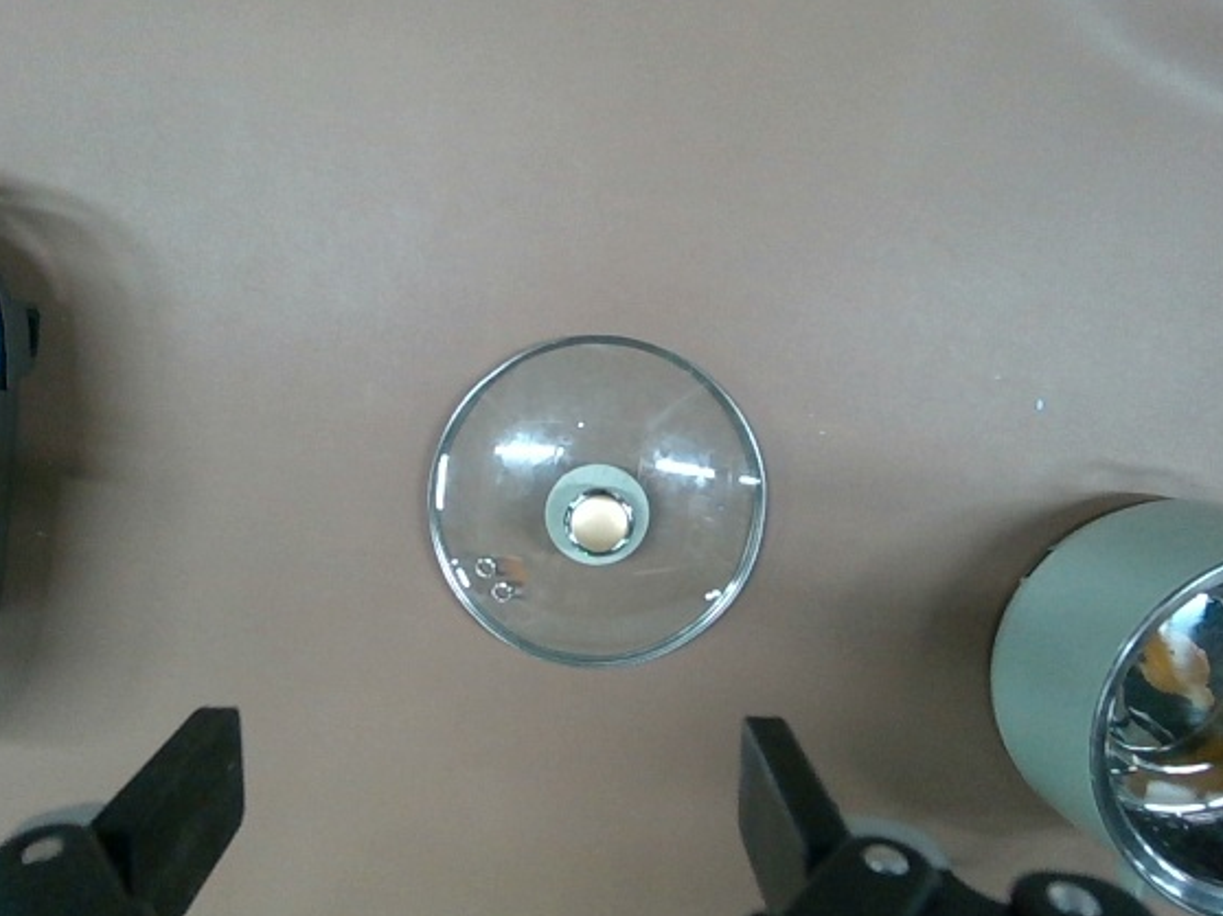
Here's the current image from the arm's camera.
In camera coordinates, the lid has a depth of 56 cm.
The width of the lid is 24 cm.
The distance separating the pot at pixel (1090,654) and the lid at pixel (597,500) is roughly 31 cm.
